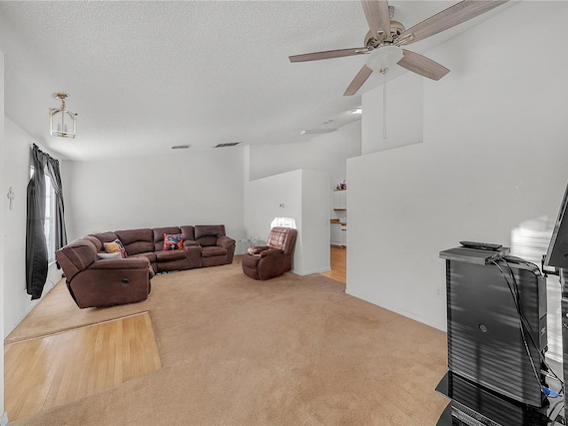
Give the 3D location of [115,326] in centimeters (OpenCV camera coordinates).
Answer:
(-201, 136, 314)

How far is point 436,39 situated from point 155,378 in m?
4.21

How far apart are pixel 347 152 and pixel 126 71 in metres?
6.82

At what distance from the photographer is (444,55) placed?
277 cm

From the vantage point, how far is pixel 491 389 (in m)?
1.34

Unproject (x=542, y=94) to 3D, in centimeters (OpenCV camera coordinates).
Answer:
(219, -100, 209)

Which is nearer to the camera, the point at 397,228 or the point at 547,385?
the point at 547,385

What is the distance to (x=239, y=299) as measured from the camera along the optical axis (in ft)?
12.8

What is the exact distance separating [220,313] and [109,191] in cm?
469

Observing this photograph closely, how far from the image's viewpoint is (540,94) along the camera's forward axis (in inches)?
82.8

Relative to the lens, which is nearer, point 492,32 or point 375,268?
point 492,32

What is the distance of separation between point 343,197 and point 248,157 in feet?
11.4

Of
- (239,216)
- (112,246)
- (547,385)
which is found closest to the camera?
(547,385)

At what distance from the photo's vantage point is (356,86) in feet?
8.12

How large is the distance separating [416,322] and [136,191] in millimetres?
6559

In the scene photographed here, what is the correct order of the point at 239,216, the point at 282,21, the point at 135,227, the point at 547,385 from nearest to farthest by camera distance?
the point at 547,385, the point at 282,21, the point at 135,227, the point at 239,216

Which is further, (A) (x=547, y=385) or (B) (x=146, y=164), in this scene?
(B) (x=146, y=164)

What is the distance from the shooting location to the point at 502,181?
7.71 ft

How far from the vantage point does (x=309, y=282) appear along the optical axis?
4.66 m

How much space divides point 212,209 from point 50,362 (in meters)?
5.19

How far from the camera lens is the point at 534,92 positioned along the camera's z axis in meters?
2.14

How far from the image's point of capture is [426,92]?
294 cm

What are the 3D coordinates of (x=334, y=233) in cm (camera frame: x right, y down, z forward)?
(176, 72, 876)
